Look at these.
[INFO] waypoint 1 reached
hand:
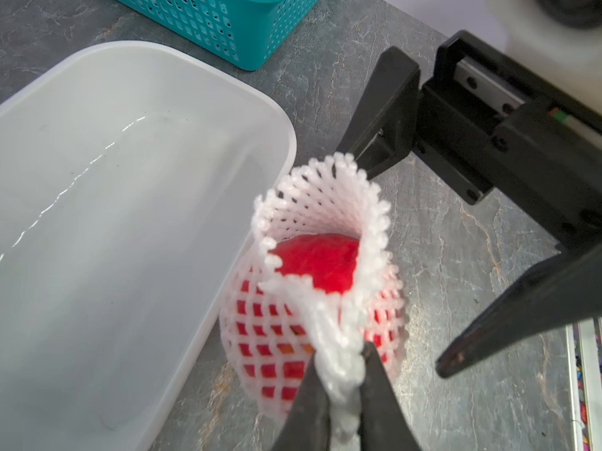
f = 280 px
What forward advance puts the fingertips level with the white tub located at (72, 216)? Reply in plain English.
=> The fingertips would draw level with the white tub located at (72, 216) after a forward move of 0.113m.
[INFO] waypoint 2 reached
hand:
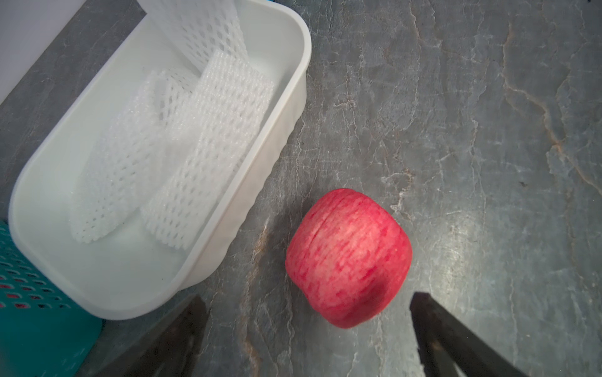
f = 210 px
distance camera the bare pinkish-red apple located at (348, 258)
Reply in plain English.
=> The bare pinkish-red apple located at (348, 258) lies at roughly 0.111m from the camera.
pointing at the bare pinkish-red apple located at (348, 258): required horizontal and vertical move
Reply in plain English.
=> Depth aside, aligning with the bare pinkish-red apple located at (348, 258) needs a move of 0.024m right and 0.006m up.
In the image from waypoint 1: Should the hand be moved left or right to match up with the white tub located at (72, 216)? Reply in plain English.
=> To grasp the white tub located at (72, 216), the jaws have to slide left.
